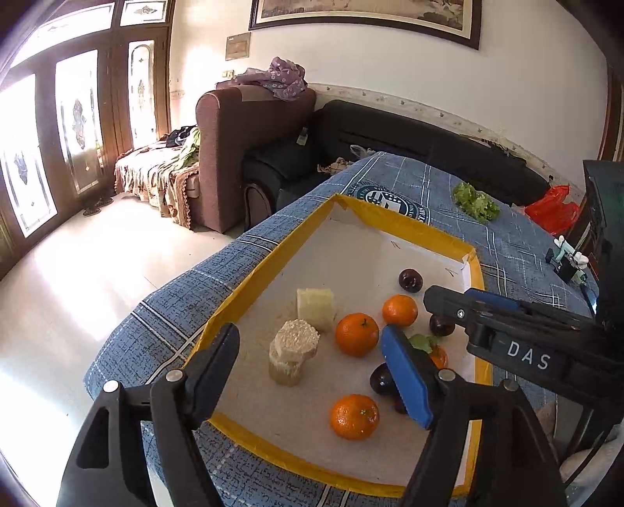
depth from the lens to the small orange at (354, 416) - 5 in
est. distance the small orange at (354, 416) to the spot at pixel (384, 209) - 11 in
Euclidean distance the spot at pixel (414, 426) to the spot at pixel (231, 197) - 56 in
